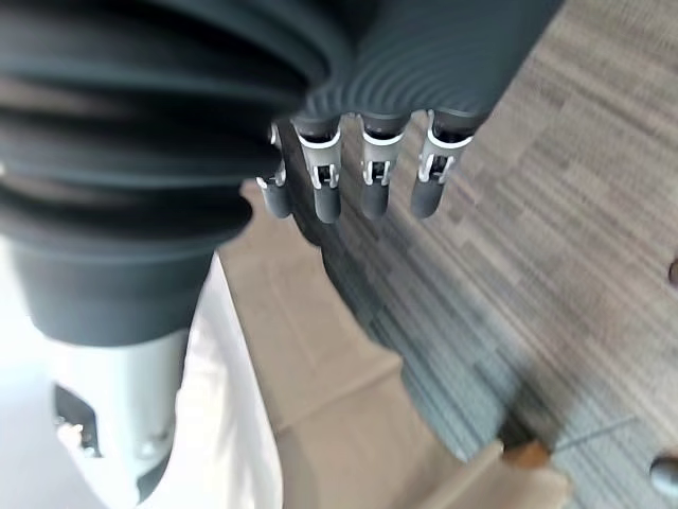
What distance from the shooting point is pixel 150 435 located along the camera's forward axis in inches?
3.30

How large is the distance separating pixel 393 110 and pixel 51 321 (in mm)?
93

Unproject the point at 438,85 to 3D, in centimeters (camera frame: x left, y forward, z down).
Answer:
(-2.8, 8.4, -4.7)

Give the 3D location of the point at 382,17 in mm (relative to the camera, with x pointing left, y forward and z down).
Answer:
(-11, 61, -46)

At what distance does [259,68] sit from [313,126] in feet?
0.264

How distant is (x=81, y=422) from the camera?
77 millimetres

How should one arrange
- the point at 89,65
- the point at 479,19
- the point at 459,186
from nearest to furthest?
the point at 89,65
the point at 479,19
the point at 459,186

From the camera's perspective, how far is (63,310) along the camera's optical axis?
6.1 centimetres

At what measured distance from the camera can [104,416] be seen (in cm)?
7.4

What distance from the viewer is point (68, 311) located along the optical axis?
6.1cm

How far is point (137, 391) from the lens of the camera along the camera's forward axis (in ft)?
0.239

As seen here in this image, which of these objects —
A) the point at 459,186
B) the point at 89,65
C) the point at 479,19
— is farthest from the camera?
the point at 459,186

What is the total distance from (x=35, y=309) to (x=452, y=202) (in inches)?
28.02

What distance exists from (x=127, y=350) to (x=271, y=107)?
0.055 meters

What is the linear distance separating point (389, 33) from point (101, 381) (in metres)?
0.090

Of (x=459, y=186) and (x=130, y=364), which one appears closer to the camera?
(x=130, y=364)

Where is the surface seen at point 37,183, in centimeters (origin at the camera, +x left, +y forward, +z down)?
(4.5, 5.2, -1.4)

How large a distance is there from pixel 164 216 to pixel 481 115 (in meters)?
0.103

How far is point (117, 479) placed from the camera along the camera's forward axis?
0.089 m

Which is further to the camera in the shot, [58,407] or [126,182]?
[58,407]

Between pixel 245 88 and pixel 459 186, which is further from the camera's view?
pixel 459 186

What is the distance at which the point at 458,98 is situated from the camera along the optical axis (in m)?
0.092

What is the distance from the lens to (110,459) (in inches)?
3.21
